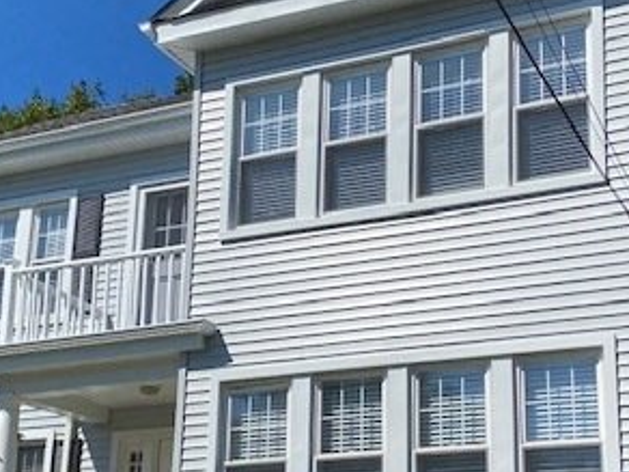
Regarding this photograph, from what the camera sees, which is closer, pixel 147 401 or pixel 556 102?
pixel 556 102

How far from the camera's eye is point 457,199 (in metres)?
10.7

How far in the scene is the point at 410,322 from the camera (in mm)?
10398

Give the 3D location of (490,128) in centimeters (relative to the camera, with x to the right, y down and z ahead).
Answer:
(158, -96, 1077)

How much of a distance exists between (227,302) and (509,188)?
2.88 metres

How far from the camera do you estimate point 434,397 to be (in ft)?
33.4

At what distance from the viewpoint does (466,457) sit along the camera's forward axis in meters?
9.86

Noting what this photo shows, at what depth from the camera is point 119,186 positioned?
49.1ft

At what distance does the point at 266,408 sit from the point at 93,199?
5200 millimetres

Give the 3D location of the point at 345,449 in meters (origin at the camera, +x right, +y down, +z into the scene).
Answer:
(0.27, 1.87, 10.40)

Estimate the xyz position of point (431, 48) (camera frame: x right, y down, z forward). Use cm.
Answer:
(110, -175, 1131)

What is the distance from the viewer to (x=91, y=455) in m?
13.6

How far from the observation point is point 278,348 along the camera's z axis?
429 inches

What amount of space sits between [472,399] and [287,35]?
4.27m

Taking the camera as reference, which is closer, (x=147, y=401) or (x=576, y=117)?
(x=576, y=117)

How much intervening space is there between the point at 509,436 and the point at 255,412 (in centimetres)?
247

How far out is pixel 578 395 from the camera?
964cm

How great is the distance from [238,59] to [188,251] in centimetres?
207

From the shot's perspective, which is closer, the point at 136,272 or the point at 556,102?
the point at 556,102

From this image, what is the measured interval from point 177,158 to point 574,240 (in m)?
6.13

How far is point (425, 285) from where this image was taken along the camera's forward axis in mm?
10469
